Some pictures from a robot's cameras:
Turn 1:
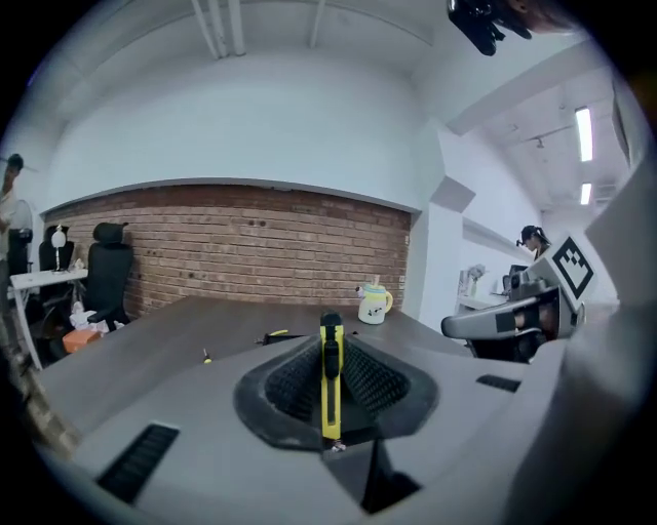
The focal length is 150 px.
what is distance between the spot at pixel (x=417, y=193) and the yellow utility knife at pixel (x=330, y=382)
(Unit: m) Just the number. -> 1.229
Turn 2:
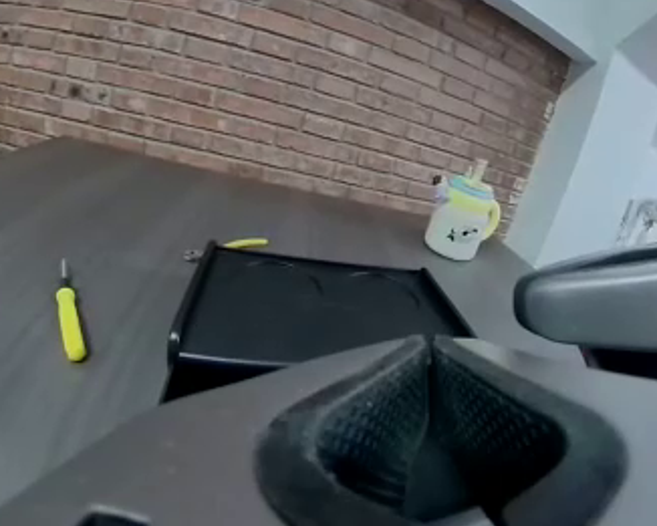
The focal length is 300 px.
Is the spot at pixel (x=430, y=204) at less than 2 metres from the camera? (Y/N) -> Y
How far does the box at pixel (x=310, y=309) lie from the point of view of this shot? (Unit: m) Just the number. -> 0.276
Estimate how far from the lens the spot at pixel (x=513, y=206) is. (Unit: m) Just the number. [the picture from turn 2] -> 0.981
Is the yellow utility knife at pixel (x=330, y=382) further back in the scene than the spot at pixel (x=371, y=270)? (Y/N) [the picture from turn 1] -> N
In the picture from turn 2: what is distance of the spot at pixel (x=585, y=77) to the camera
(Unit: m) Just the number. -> 0.637
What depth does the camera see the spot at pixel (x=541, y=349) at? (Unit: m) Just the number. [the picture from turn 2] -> 0.369
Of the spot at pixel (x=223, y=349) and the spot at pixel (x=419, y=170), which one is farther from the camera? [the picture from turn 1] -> spot at pixel (x=419, y=170)
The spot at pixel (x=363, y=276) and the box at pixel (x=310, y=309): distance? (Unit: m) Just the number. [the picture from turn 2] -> 0.082
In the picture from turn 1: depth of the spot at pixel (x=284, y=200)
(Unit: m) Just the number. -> 0.901
